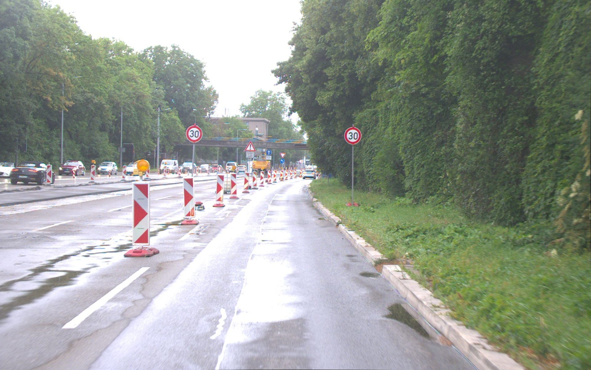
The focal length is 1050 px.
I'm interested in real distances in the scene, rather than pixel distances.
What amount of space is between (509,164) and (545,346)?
51.3ft

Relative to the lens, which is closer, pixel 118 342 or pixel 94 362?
pixel 94 362

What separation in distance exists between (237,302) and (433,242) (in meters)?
7.19

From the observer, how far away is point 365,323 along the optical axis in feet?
34.4

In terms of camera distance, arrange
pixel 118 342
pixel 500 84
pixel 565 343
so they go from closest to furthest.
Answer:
1. pixel 565 343
2. pixel 118 342
3. pixel 500 84

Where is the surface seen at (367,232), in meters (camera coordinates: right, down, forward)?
(1.59, 1.09, 22.66)

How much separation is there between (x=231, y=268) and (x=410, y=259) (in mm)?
2804

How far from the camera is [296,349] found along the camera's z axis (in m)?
8.85

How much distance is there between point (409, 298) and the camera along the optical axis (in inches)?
494

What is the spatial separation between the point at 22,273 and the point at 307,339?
6.37 meters

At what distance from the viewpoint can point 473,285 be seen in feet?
37.1

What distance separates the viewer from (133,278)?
47.6 ft

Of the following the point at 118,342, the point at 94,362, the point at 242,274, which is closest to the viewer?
the point at 94,362

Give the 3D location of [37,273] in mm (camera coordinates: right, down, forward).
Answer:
(-3580, 1274, 14744)

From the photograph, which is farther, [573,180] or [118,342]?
[573,180]

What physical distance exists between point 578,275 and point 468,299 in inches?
60.8

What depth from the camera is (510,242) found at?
53.2ft

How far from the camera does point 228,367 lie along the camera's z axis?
7943 millimetres

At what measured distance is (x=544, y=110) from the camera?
22.2 m

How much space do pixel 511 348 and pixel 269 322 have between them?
310 centimetres

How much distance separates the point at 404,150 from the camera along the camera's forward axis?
40942 millimetres

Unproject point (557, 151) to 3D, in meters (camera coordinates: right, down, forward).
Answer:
(4.71, -0.52, 18.84)

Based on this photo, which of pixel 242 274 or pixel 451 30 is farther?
pixel 451 30
